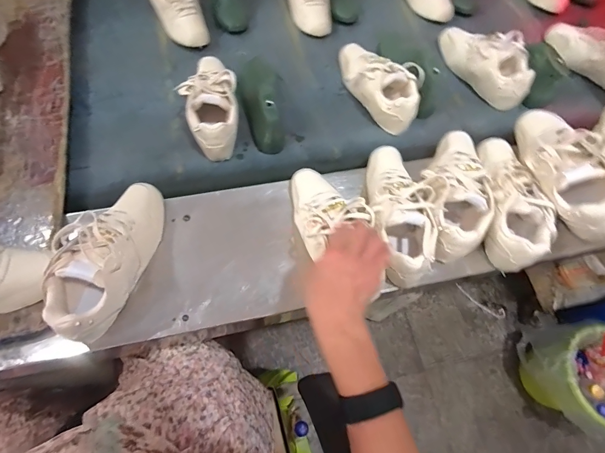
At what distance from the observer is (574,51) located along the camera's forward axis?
84.9 cm

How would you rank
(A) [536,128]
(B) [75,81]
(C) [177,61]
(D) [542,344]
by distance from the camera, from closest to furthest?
(A) [536,128] < (B) [75,81] < (C) [177,61] < (D) [542,344]

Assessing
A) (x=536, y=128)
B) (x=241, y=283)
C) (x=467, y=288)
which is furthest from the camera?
(x=467, y=288)

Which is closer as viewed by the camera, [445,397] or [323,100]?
[323,100]

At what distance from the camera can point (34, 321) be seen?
0.485m

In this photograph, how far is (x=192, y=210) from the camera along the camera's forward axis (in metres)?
0.592

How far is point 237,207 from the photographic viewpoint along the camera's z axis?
0.603 metres

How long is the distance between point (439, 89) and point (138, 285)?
0.784m

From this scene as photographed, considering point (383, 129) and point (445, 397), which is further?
point (445, 397)

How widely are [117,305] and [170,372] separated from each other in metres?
0.127

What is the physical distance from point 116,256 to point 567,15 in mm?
1347

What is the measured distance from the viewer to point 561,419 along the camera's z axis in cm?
135.9

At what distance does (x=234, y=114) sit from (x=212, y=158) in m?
0.101

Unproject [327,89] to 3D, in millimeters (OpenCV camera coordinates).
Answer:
(61, -334, 795)

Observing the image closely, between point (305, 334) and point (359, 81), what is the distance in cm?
93.9

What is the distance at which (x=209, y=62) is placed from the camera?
72.8 centimetres

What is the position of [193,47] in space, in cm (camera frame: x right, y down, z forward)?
(-26.8, -43.9, 80.1)

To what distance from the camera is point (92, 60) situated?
0.759 meters

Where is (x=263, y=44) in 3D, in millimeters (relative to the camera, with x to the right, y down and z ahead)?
(-99, -466, 837)

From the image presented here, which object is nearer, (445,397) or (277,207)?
(277,207)

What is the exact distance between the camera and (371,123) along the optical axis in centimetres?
74.6

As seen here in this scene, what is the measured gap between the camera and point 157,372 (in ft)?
1.597

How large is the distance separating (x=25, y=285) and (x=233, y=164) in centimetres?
39.6
